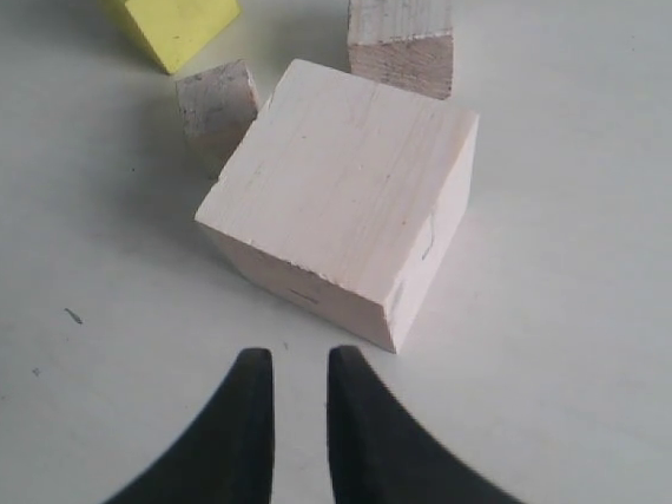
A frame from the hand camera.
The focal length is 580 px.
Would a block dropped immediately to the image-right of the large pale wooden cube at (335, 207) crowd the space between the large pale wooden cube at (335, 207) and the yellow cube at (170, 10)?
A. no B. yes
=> A
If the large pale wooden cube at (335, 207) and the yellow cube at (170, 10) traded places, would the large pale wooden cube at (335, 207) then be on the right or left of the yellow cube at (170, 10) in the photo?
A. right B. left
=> B
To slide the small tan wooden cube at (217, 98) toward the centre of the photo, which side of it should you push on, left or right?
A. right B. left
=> B
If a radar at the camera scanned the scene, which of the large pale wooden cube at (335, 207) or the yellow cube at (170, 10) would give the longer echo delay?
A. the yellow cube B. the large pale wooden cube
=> A
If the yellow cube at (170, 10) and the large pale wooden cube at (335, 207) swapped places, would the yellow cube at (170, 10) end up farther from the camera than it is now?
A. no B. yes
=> A
